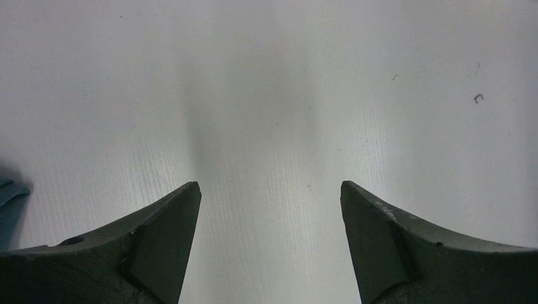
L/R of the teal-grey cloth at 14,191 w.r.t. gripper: left
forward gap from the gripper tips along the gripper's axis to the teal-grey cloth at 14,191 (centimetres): 5
